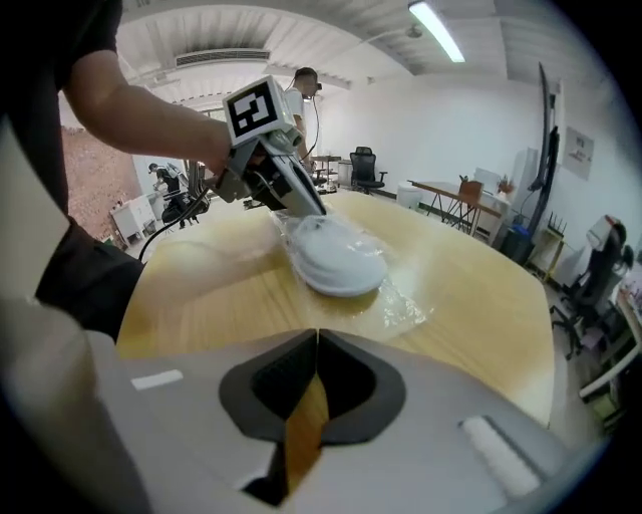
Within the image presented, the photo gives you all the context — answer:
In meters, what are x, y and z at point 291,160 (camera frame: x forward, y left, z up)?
(0.196, 0.041, 0.138)

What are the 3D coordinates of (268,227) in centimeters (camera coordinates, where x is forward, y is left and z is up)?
(28.7, 10.1, 5.6)

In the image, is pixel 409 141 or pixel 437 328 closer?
pixel 437 328

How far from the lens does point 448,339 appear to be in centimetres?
10.2

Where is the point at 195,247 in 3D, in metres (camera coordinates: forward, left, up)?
(0.234, 0.230, 0.015)

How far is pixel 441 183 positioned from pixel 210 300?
1.767 metres

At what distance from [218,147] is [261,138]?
57mm

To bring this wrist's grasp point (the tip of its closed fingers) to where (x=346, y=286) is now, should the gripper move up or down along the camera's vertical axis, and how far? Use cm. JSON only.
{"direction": "up", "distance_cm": 2.3}

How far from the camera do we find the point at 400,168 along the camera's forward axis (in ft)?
9.220

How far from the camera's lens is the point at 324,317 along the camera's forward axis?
0.131 metres

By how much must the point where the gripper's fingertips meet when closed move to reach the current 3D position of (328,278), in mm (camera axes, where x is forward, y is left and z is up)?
(45, -16, 30)

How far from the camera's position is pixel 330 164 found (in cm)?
428.8

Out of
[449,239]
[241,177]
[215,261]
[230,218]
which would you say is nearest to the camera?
[241,177]

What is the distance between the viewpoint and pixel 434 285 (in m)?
0.157

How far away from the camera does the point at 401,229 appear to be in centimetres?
27.8

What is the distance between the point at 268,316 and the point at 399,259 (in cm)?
18.2

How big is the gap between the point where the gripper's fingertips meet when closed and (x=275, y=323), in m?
0.038

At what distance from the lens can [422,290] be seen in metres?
0.152

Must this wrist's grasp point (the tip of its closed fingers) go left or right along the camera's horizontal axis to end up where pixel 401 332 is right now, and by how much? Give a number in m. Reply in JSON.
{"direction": "right", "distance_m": 0.079}

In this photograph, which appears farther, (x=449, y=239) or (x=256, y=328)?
(x=449, y=239)

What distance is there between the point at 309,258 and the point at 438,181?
3.400 m

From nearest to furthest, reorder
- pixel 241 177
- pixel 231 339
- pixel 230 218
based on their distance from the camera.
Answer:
pixel 231 339
pixel 241 177
pixel 230 218

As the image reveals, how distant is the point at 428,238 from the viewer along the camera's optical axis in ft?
0.820

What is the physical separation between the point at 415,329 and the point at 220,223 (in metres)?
0.406

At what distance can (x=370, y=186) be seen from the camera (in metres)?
2.671

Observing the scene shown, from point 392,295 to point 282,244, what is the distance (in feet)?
0.561
